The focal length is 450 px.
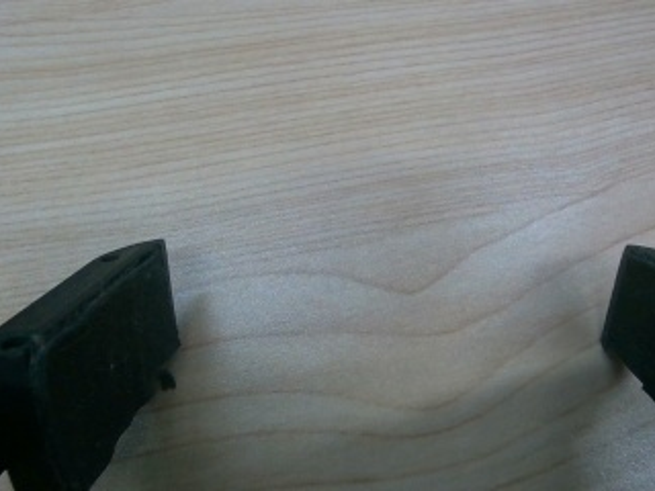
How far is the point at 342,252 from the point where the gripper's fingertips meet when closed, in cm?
1.3

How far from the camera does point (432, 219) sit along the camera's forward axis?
11.8cm

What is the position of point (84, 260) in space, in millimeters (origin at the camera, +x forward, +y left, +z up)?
(116, 62, -4)

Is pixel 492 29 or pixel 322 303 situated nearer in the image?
pixel 322 303

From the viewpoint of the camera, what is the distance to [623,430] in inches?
3.92

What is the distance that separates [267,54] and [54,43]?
0.219ft

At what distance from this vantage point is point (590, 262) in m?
0.113

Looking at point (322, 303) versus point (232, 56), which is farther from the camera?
point (232, 56)

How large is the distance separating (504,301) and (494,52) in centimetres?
8.2

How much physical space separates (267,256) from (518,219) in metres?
0.068

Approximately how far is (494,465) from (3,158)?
0.150m

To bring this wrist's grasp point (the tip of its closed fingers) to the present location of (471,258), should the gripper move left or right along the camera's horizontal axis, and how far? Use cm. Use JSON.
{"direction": "right", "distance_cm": 2.3}

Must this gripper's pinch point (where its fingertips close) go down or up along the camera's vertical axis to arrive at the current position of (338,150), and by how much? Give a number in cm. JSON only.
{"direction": "up", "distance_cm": 3.4}

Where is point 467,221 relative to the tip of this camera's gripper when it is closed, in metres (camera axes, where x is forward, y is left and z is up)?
(0.005, -0.023, 0.014)

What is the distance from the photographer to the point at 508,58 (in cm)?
13.7

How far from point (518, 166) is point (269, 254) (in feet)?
0.243

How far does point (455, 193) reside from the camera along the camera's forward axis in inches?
4.76

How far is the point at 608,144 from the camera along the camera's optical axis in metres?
0.126

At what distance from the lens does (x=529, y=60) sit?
0.449 feet

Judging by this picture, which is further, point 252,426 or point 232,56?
point 232,56

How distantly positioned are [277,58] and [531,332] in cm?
10.7

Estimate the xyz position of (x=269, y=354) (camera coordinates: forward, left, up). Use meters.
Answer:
(0.107, 0.014, -0.026)

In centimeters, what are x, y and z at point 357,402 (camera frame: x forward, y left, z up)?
(10.3, -0.7, -3.6)

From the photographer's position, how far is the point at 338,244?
0.116 metres

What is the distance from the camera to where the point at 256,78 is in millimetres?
135
